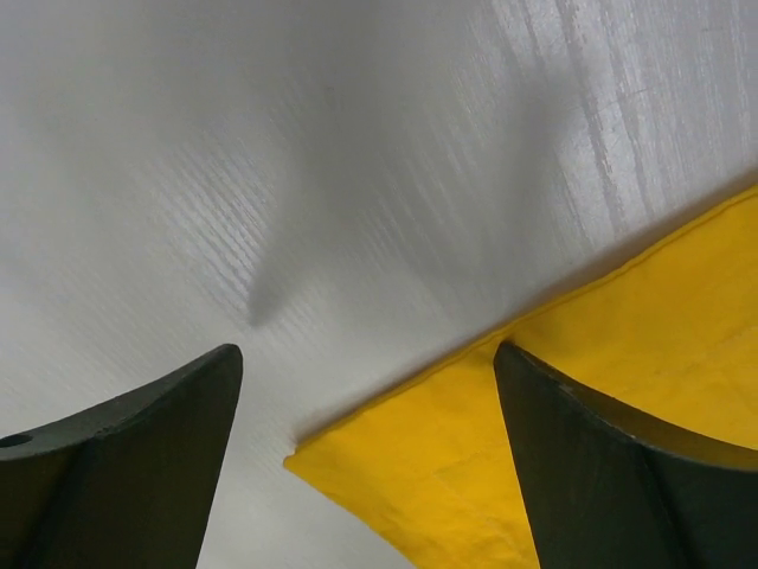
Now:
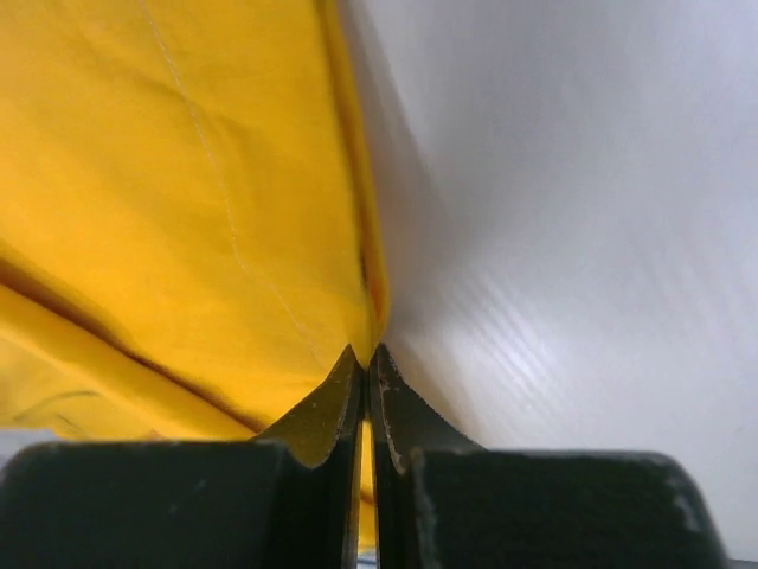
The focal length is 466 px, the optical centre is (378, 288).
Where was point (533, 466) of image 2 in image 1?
on the gripper
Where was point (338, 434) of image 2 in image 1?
on the gripper
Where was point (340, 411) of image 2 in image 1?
on the gripper
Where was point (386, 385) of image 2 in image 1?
on the gripper
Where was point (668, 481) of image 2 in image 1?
on the gripper
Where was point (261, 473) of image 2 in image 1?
on the gripper
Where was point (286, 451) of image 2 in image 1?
on the gripper
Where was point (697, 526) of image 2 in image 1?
on the gripper
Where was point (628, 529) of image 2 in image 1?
on the gripper
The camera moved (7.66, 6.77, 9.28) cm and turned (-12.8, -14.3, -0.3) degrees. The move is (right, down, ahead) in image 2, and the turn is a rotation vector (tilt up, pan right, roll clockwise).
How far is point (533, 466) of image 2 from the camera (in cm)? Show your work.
Match in image 1: it moves with the camera, so can't triangulate
Depth ≈ 3.3 cm
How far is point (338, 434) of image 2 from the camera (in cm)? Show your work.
Match in image 1: it moves with the camera, so can't triangulate
Depth ≈ 7.9 cm
